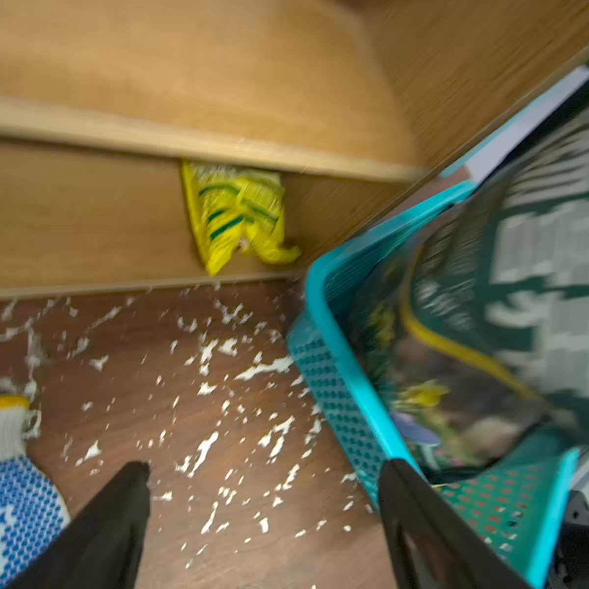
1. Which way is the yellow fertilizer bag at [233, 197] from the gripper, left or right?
left
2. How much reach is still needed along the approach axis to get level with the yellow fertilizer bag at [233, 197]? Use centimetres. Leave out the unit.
22.7
